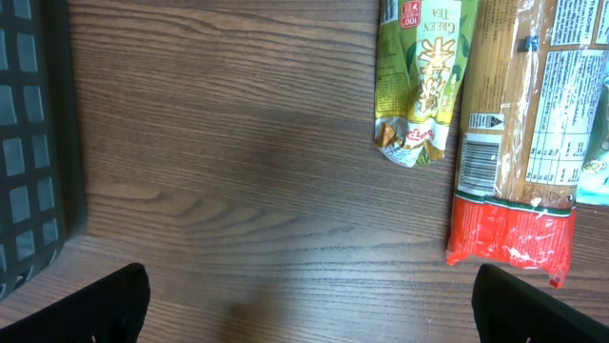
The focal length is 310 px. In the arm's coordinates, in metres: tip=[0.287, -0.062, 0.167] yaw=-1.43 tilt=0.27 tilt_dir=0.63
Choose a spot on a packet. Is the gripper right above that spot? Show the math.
Packet: pixel (425, 31)
Going straight down, the gripper lands at: (330, 168)
Offset right in the image ~ 0.057 m
Offset up in the image ~ 0.097 m
Image right, in the arm's axes = (cos(yaw), sin(yaw)) = (cos(-1.43), sin(-1.43)) = (0.140, -0.990)
Image up, in the arm's axes = (-sin(yaw), cos(yaw)) = (0.990, 0.140)
Move = offset right * image right + offset up * image up = 0.057 * (0.140, -0.990) + 0.097 * (0.990, 0.140) = (0.104, -0.043) m
New position = tip + move = (0.287, -0.062) + (0.104, -0.043) = (0.391, -0.105) m
Length of the move = sqrt(0.104**2 + (-0.043)**2) = 0.113 m
Lined up (within 0.02 m)? 0.113 >= 0.02, so no
